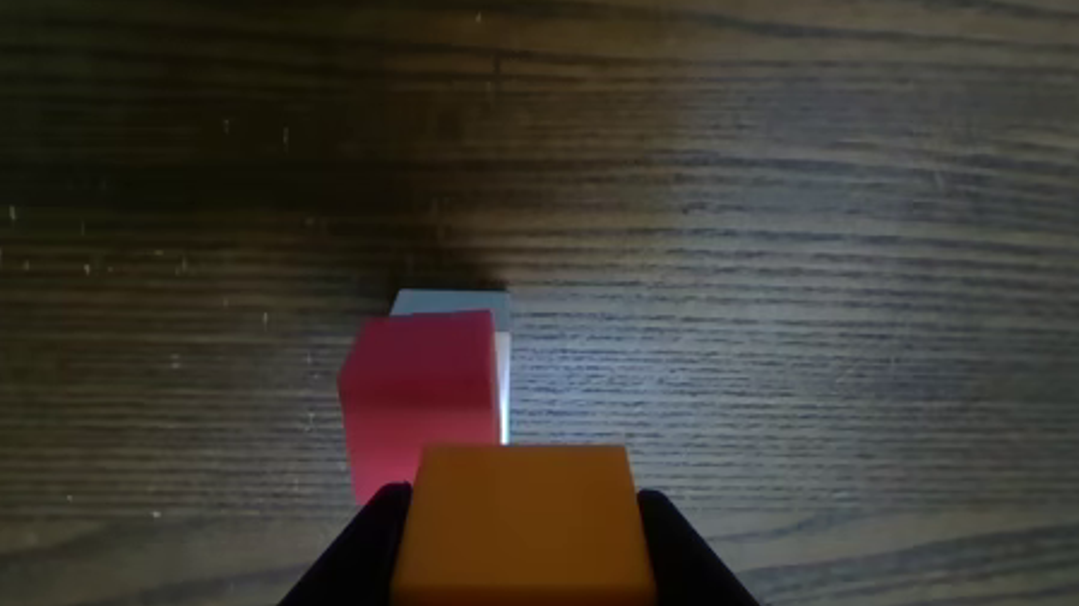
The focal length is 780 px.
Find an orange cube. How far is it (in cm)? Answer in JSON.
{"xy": [520, 583], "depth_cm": 7.4}
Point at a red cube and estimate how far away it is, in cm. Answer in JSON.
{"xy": [419, 369], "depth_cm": 13.7}
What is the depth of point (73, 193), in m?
0.17
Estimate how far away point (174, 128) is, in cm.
17.1
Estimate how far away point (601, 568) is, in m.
0.07
